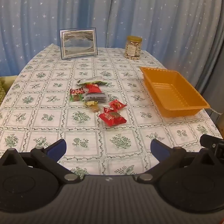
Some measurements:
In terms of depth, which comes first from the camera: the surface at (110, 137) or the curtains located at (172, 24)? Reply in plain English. Measured from the camera, the closer of the surface at (110, 137) and the curtains located at (172, 24) is the surface at (110, 137).
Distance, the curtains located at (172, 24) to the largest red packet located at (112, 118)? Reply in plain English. Measured point to point, the curtains located at (172, 24) and the largest red packet located at (112, 118) are 43.1 in apart.
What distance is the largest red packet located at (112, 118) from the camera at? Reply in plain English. The distance between the camera and the largest red packet located at (112, 118) comes out to 13.2 in.
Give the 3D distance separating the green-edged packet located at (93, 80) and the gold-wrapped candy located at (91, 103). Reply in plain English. The real-world distance between the green-edged packet located at (93, 80) and the gold-wrapped candy located at (91, 103) is approximately 5.4 in.
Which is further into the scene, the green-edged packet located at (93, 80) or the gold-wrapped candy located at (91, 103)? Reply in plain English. Seen from the camera, of the green-edged packet located at (93, 80) and the gold-wrapped candy located at (91, 103) the further one is the green-edged packet.
